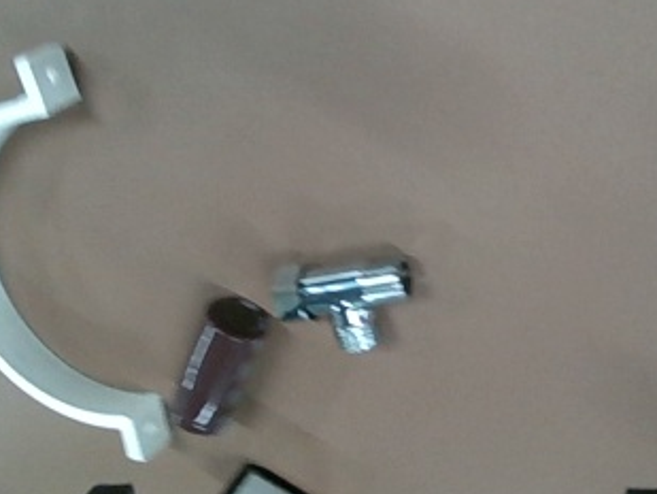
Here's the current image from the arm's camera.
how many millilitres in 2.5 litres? There are 2500 millilitres in 2.5 litres.
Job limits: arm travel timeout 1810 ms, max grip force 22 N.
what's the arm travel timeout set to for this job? The arm travel timeout is set to 1810 ms.
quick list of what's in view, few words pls curved white bracket, dark brown cylinder, shiny metal T-shaped fitting, partial dark-edged object
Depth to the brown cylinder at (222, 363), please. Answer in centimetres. 37.1 cm
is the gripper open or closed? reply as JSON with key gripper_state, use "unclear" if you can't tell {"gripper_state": "unclear"}
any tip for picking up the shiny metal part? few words grip across the main barrel, it may be slippery
